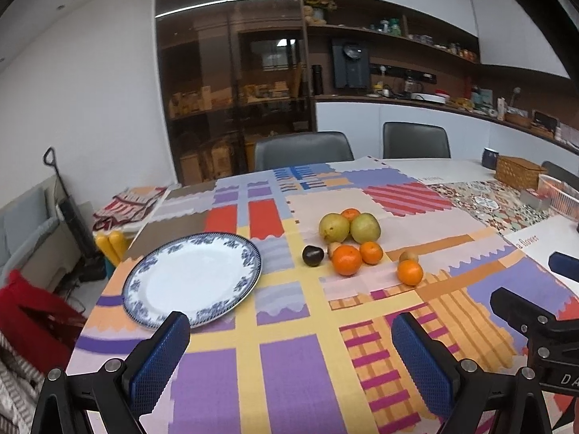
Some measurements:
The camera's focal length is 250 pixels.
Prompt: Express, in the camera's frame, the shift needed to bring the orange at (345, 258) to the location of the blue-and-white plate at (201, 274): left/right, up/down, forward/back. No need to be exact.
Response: Left by 201 mm, then down by 27 mm, then forward by 35 mm.

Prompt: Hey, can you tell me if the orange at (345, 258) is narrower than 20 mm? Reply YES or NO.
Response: NO.

